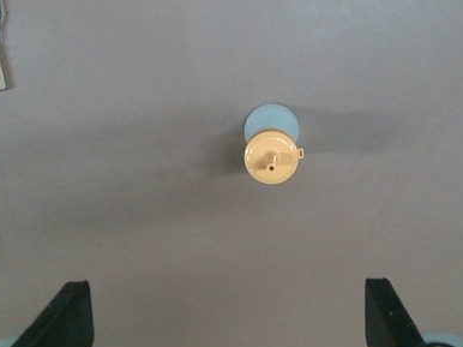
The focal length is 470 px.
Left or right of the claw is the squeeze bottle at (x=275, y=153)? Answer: Right, I think.
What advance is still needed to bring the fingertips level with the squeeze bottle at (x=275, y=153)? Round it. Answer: Something like 0.29 m.
